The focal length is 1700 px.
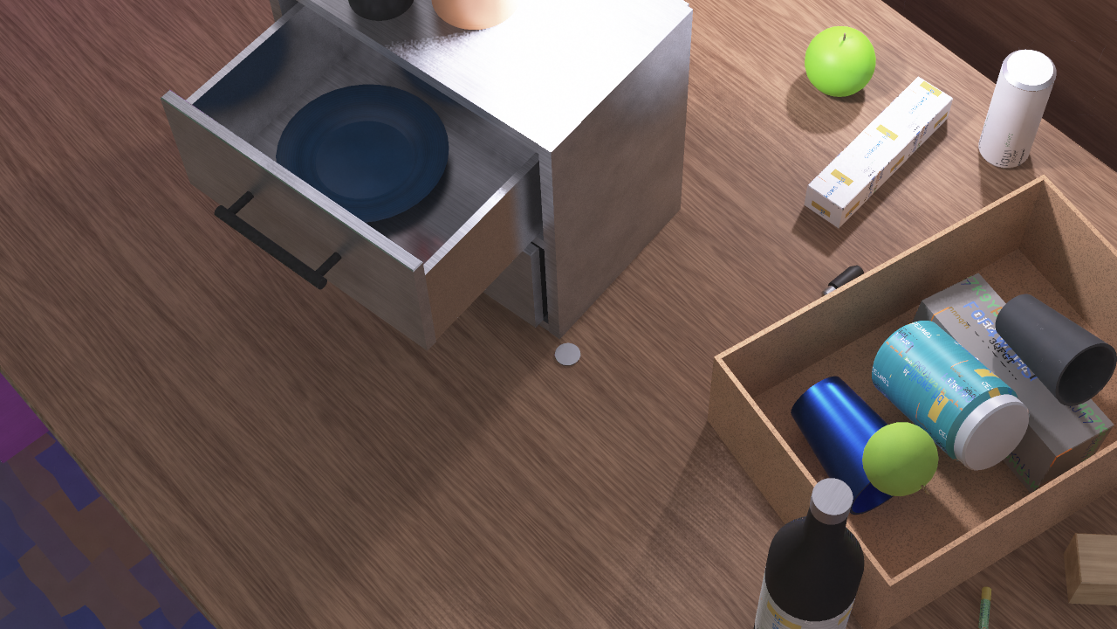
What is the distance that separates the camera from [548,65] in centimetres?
147.1

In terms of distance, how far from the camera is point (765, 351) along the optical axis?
156.7 centimetres

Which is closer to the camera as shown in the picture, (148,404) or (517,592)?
(517,592)

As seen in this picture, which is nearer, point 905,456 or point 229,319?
point 905,456

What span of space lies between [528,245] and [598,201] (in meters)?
0.08

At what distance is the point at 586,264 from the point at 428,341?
21.7 cm

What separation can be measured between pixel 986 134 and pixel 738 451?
44.7 cm

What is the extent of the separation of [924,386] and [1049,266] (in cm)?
26.0

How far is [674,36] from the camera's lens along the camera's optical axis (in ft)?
4.92

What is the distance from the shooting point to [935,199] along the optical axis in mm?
1756

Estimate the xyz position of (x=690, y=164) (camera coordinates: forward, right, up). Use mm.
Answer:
(1788, 139, 158)

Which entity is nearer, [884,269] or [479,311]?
[884,269]

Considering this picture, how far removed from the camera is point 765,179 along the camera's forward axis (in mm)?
1775

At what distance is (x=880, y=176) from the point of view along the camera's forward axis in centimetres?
174.3

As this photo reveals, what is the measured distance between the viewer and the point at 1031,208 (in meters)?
1.66

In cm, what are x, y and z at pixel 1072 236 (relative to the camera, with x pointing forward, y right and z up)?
(161.9, 49.1, 7.5)

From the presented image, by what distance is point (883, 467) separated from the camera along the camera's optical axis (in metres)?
1.45

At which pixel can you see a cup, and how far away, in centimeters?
(1056, 349), 149.0 centimeters

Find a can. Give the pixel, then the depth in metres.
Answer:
(1017,107), 1.688 metres
